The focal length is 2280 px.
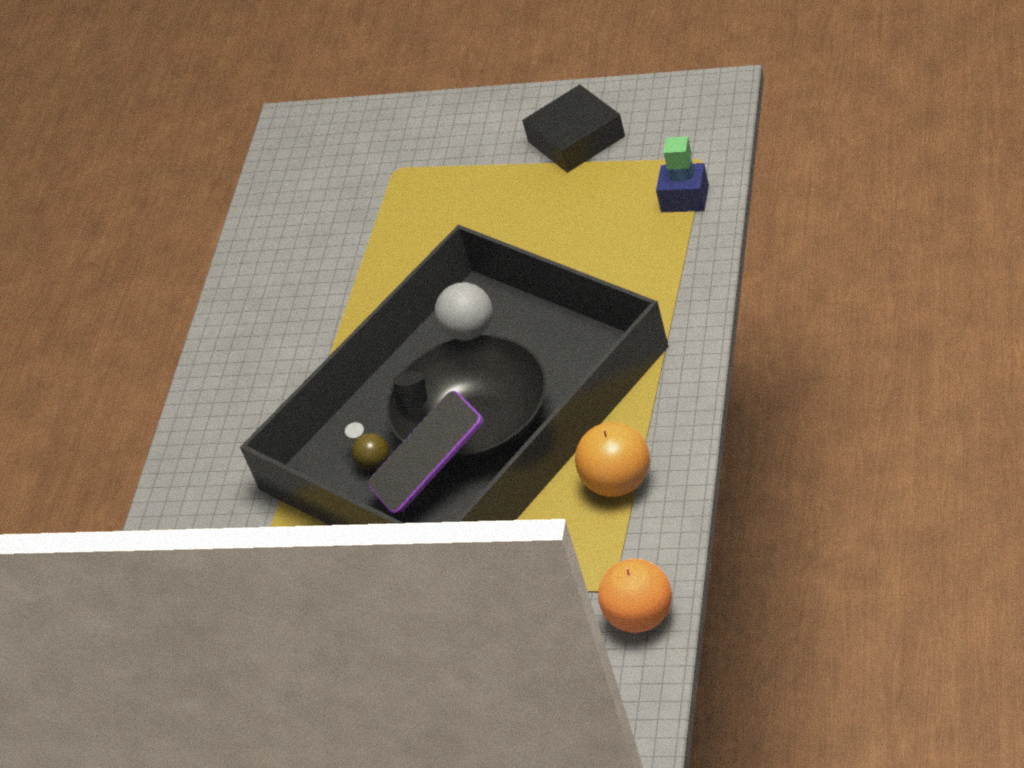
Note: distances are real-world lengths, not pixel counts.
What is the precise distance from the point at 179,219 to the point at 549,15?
80.3cm

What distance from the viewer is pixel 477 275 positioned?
2.781m

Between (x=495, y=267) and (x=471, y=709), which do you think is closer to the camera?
(x=471, y=709)

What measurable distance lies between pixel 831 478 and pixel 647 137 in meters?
0.728

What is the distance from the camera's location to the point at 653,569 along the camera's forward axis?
7.655ft

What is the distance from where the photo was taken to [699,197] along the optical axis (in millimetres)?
2760

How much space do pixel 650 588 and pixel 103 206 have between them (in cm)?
216.0

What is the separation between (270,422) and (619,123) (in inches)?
24.84

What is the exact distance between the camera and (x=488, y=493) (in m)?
2.439

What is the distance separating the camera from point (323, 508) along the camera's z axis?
253.2cm

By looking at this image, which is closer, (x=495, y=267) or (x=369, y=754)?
(x=369, y=754)

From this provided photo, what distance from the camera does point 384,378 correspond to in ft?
8.835

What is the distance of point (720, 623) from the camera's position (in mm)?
3242

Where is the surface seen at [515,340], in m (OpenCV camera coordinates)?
(0.004, -0.051, 2.688)

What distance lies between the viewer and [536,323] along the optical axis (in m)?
2.700

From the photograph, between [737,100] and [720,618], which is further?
[720,618]

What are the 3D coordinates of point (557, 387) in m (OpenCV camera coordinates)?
(0.052, 0.004, 2.620)
